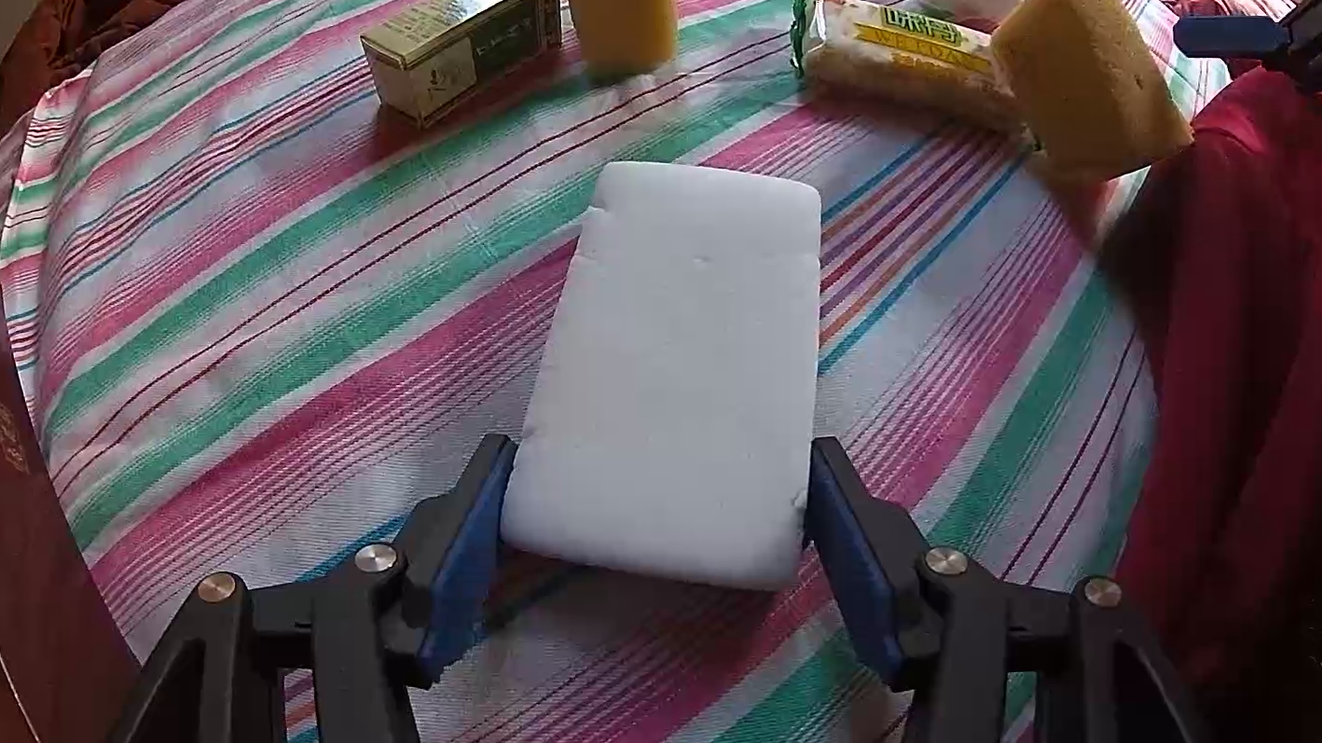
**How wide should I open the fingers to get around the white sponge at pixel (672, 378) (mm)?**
57

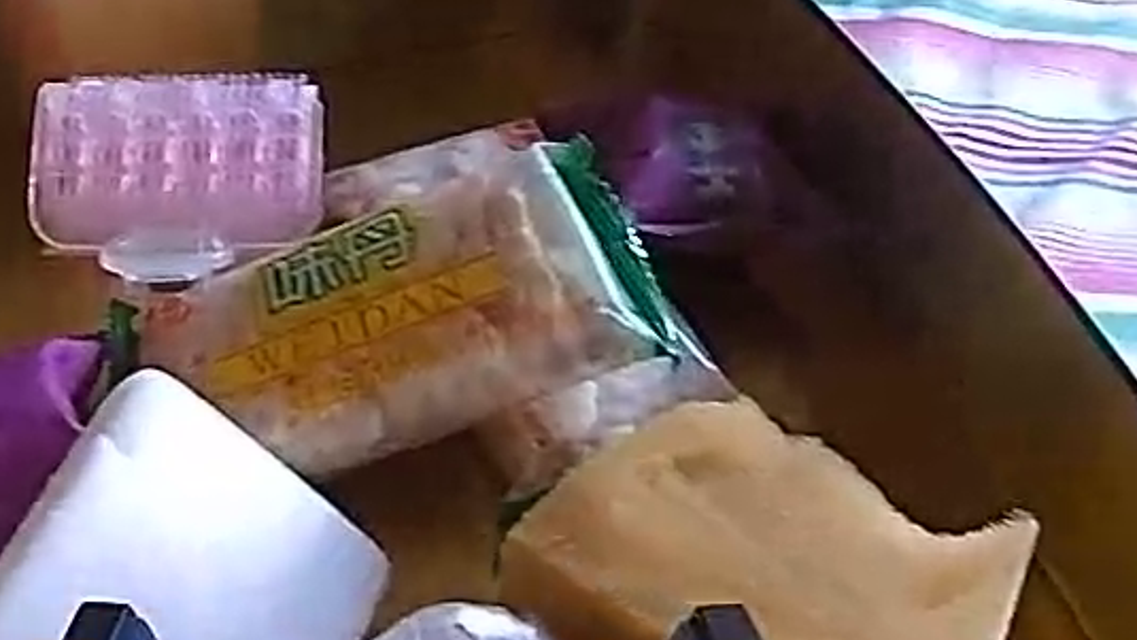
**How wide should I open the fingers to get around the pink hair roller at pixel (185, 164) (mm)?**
65

